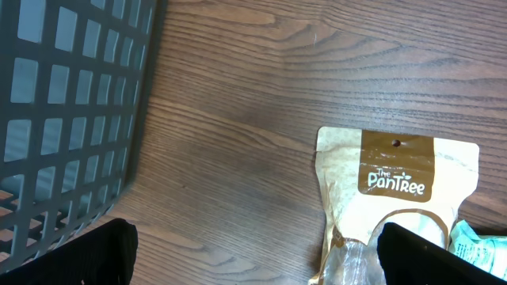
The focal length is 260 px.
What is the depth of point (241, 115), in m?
0.296
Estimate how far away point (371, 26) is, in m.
0.260
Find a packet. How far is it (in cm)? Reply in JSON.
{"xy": [398, 178], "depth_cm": 24.6}
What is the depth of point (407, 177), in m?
0.246
